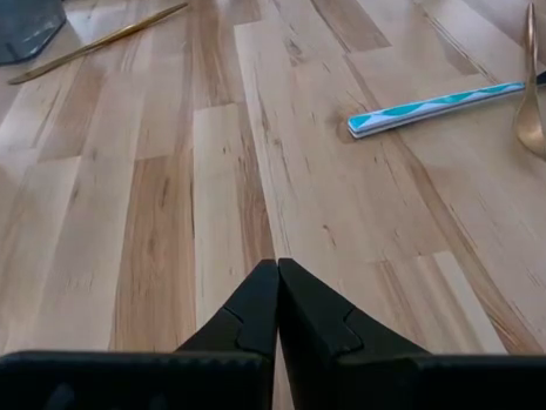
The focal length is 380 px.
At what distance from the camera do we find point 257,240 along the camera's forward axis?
0.207 m

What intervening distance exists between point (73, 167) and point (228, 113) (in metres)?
0.121

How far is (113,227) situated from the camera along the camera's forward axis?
0.224 meters

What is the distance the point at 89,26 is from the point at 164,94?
0.212m

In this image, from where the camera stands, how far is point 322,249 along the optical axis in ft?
0.651

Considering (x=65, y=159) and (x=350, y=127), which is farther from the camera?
(x=65, y=159)

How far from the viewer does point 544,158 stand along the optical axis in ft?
0.736

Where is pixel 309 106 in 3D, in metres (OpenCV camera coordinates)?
(0.026, -0.072, 0.283)

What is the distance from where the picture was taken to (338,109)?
0.277 m

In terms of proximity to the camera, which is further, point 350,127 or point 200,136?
point 200,136

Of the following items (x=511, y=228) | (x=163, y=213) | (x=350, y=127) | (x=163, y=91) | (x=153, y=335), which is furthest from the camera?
(x=163, y=91)

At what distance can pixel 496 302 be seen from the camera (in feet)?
0.563

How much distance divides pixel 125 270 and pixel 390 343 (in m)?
0.172

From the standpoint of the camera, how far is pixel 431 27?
1.114ft

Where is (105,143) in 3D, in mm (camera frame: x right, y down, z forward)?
(-128, -47, 282)

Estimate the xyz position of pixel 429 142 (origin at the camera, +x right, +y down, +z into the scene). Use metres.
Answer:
(0.096, -0.039, 0.244)

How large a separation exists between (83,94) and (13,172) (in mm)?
102

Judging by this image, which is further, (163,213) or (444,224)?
(163,213)

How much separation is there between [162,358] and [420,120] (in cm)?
25.8

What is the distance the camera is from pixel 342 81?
299 mm

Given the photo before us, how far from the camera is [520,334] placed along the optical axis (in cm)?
16.1

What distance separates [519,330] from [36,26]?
0.493 metres

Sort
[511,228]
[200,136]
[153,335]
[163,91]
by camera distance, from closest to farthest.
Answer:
1. [153,335]
2. [511,228]
3. [200,136]
4. [163,91]
